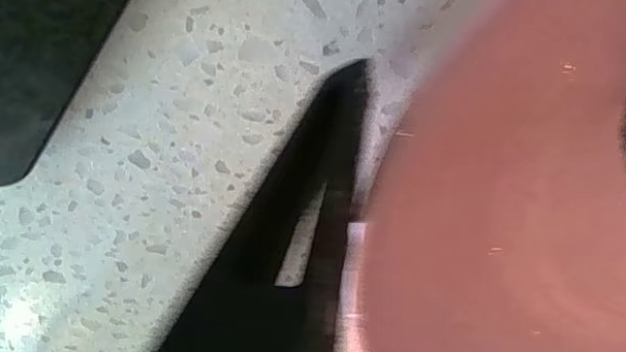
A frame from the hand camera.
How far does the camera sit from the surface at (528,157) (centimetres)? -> 15.1cm
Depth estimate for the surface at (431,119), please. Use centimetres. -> 14.2cm
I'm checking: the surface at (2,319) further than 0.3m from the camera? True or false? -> False
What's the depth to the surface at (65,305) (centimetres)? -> 18.0cm
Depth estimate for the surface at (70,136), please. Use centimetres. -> 14.5cm
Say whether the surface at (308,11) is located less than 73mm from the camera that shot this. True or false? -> False
